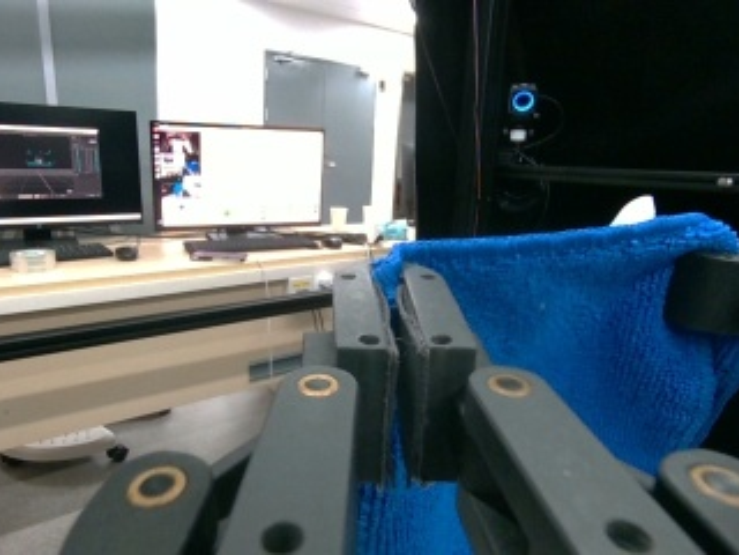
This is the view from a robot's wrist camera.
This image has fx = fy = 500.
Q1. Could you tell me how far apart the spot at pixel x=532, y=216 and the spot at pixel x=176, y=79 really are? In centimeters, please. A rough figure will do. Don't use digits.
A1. three hundred eighteen centimetres

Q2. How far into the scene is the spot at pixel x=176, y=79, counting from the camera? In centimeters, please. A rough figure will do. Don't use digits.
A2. three hundred sixty-six centimetres

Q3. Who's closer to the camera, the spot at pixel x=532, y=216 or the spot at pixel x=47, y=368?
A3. the spot at pixel x=47, y=368

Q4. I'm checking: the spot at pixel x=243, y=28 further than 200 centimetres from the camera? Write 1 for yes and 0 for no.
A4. 1

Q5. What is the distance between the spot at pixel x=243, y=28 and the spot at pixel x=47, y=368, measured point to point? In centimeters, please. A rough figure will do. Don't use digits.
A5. three hundred fifty-one centimetres

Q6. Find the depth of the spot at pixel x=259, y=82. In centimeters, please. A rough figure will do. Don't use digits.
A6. four hundred six centimetres

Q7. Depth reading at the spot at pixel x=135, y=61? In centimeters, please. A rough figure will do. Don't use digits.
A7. one hundred sixty-four centimetres

